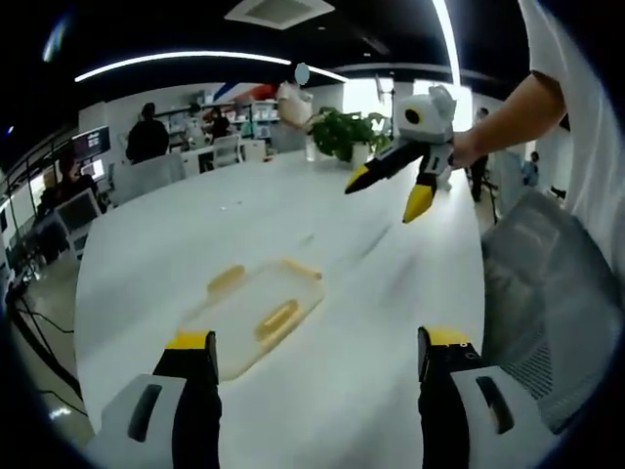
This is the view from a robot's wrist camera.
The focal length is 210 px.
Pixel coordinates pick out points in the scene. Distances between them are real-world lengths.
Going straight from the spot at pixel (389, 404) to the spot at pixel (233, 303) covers 214 mm.
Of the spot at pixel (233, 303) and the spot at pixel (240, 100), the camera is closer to the spot at pixel (233, 303).
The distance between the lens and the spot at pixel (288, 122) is 1506 mm.
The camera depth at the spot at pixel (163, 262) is 303 mm.
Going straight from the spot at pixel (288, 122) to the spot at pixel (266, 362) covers 1698 mm.
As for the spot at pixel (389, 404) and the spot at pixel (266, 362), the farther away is the spot at pixel (266, 362).
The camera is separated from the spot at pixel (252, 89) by 4576 mm.
